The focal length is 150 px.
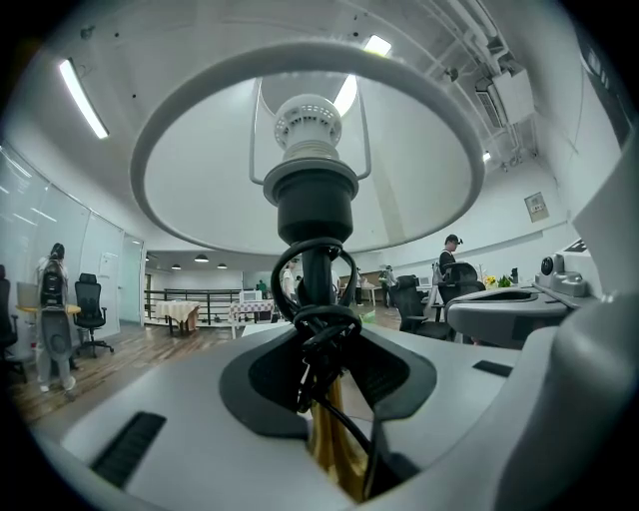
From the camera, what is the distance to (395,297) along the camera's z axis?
5.679 ft

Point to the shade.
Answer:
(212, 165)

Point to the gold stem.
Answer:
(326,443)

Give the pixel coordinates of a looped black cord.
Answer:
(314,335)

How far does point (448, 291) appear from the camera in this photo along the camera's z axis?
0.985 m
